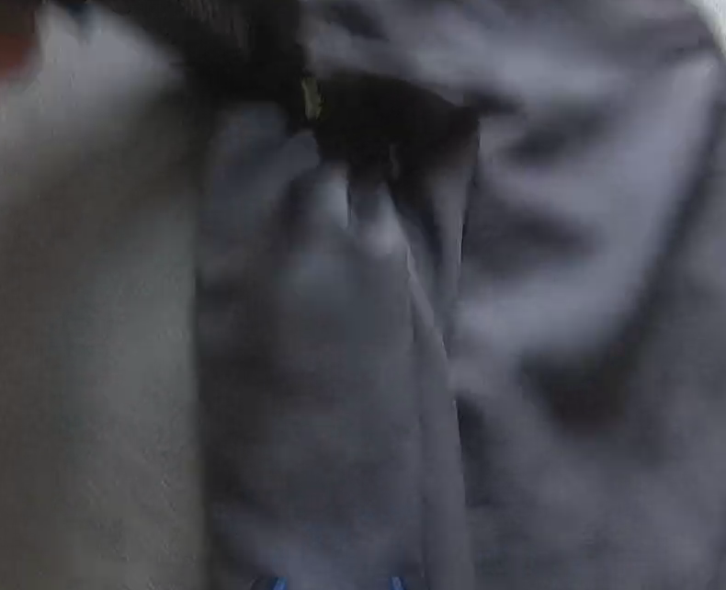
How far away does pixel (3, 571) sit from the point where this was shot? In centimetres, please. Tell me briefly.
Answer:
About 16.6 centimeters.
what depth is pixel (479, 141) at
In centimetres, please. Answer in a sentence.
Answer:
Pixel (479, 141) sits about 19.0 centimeters away.
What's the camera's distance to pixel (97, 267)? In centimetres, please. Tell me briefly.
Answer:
Somewhere near 21.0 centimeters.
